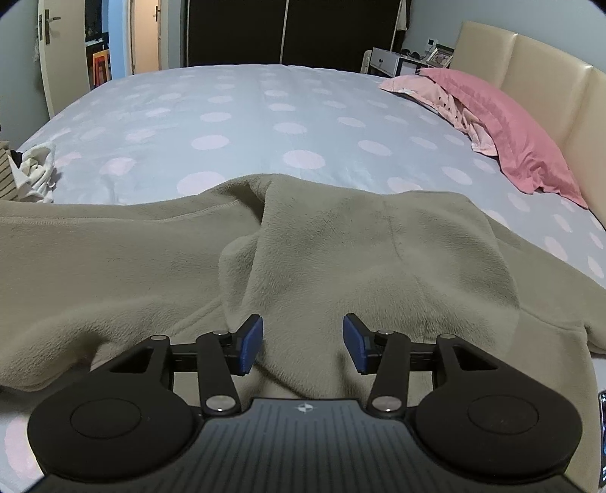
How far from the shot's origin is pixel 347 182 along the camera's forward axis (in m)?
0.43

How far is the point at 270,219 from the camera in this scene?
0.22 meters

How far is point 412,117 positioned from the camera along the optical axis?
77.0 centimetres

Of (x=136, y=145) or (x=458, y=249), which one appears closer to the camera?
(x=458, y=249)

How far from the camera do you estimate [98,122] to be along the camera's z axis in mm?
548

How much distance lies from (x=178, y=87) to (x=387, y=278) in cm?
92.5

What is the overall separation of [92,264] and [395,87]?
116.1 centimetres

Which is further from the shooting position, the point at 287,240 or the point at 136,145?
the point at 136,145

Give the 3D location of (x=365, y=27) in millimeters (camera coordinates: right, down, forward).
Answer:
(479, -1770, 1640)

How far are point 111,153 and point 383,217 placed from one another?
0.50 m

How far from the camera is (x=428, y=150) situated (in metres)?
0.59

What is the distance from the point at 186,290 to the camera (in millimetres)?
234

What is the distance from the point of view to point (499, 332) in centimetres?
19.8

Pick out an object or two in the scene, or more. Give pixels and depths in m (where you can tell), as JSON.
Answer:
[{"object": "pink pillow", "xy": [508, 125], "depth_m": 0.604}, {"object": "cream headboard", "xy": [530, 76]}, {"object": "olive fleece hoodie", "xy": [341, 258], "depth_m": 0.234}, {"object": "polka-dot bed cover", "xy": [265, 125], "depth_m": 0.549}]

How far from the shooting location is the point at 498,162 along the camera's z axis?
65.5cm

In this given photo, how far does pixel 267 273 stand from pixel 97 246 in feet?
0.56

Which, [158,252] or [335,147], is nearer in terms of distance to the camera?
[158,252]

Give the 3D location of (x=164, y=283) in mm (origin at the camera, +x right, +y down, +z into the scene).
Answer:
(-124, 26, 231)
